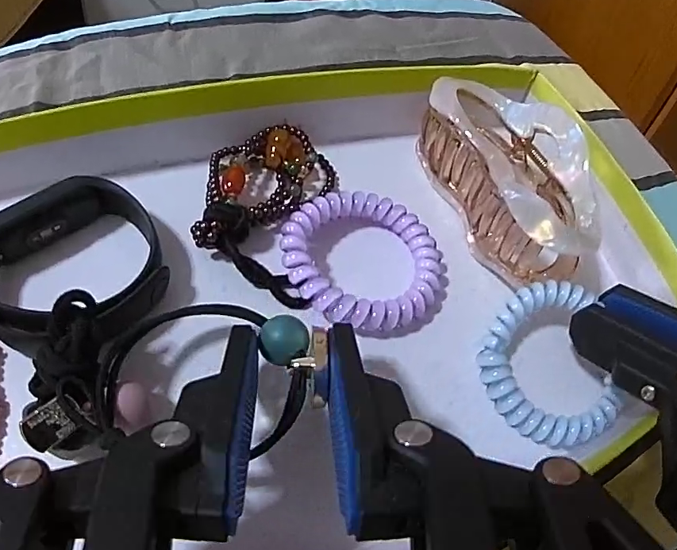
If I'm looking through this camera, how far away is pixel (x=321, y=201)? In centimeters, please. Somewhere near 15.8 centimetres.
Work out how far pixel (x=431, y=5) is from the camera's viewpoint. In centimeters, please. It's about 27.9 centimetres away.
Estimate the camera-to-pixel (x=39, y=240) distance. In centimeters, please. I'd say 13.5 centimetres.
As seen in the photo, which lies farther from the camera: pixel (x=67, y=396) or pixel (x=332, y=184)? Pixel (x=332, y=184) is more distant.
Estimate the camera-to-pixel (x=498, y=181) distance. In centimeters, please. It's 14.9 centimetres away.
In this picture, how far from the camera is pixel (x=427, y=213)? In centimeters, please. Depth: 18.1 centimetres.
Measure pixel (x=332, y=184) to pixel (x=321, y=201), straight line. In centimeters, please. About 2.0 centimetres, straight-line.
